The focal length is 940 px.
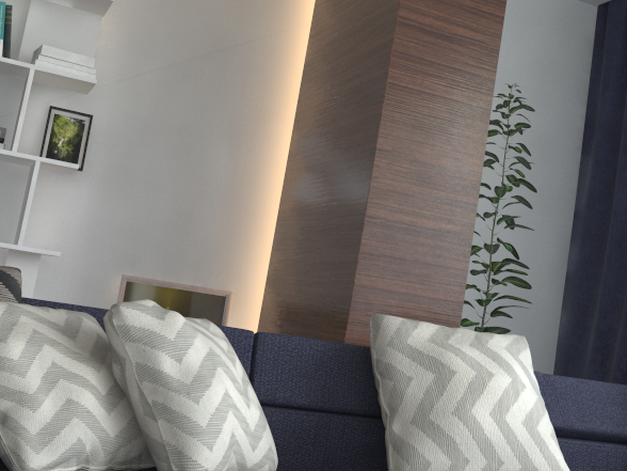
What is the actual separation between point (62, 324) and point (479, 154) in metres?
2.06

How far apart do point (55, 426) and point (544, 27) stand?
12.8ft

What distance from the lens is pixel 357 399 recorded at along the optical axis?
7.63 feet

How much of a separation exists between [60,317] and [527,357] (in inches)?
45.7

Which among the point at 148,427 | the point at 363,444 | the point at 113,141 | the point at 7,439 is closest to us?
the point at 7,439

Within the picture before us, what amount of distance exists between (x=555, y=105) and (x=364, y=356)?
9.80ft

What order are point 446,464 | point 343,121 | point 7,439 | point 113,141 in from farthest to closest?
point 113,141
point 343,121
point 446,464
point 7,439

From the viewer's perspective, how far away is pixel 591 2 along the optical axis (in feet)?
16.4

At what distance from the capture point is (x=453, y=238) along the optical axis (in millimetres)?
3529

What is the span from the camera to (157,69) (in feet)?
14.2

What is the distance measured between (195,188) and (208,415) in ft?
8.63

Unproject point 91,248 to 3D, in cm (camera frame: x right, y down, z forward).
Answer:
(-96, 5, 423)

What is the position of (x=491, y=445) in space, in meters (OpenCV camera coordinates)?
(0.40, 0.47, 2.13)

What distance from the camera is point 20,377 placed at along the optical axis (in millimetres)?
1733

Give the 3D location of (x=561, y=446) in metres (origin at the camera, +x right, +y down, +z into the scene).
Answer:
(0.66, 0.56, 2.50)

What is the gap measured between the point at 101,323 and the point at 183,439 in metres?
0.47

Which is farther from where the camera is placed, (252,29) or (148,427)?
(252,29)

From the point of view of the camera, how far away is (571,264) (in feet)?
16.0

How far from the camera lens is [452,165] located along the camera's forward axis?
3533 mm

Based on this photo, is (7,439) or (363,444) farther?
(363,444)

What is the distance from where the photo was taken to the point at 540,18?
4905 millimetres

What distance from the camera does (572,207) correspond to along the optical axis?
495 cm

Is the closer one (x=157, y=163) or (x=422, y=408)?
(x=422, y=408)
